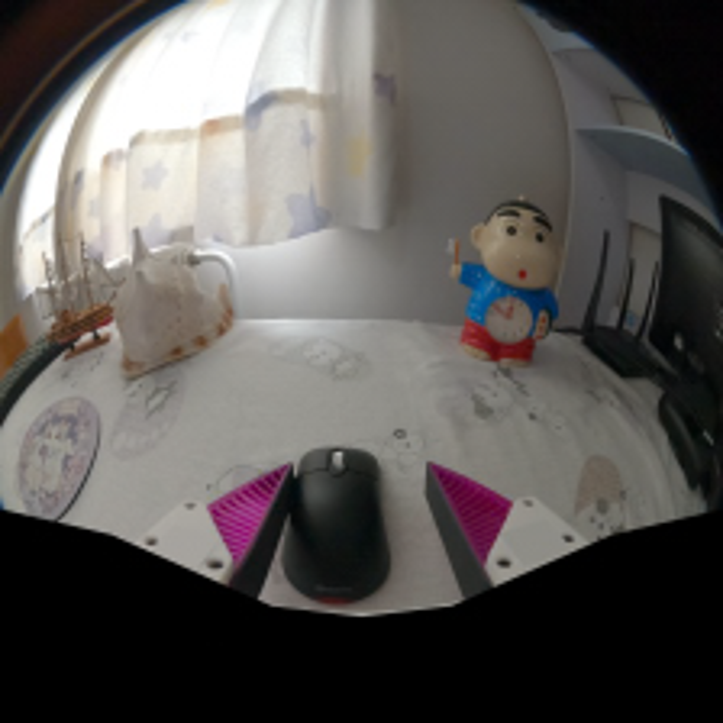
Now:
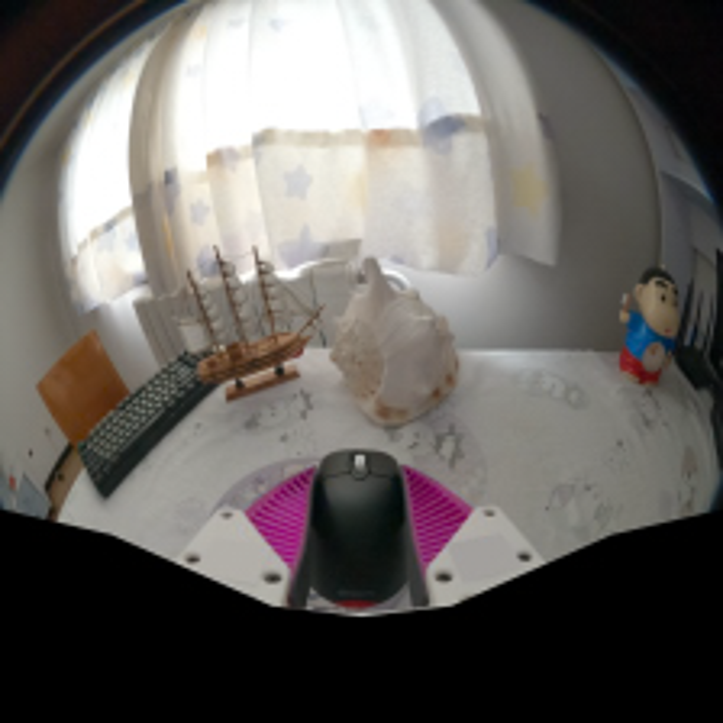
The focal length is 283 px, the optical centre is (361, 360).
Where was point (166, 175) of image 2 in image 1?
[76, 176]
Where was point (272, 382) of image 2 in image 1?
[91, 345]
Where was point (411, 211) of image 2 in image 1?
[226, 189]
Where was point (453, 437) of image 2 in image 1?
[167, 392]
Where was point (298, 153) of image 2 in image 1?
[160, 150]
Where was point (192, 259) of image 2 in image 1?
[83, 248]
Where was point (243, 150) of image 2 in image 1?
[128, 151]
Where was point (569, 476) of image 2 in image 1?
[268, 457]
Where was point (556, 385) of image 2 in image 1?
[328, 353]
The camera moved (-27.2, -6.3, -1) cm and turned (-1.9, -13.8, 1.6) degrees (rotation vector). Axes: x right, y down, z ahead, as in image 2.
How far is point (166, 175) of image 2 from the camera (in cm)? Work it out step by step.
In image 1: (76, 176)
Lens distortion: too large to triangulate
Estimated depth ≈ 47.5 cm
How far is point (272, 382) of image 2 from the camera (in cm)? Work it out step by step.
In image 1: (91, 345)
Lens distortion: too large to triangulate
Estimated depth ≈ 45.3 cm
